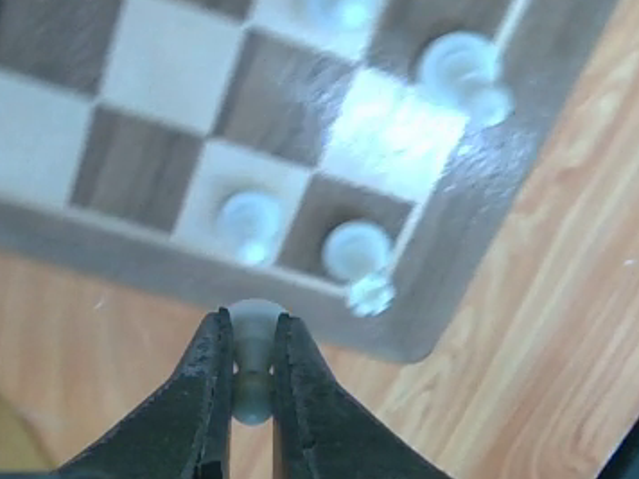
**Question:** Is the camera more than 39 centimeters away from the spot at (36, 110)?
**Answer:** No

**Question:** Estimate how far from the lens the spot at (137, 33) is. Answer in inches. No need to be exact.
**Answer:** ~7 inches

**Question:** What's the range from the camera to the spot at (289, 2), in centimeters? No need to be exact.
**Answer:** ~19 centimeters

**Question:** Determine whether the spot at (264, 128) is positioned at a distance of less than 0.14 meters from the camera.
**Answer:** No

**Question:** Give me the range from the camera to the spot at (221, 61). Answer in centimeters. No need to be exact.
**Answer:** ~19 centimeters

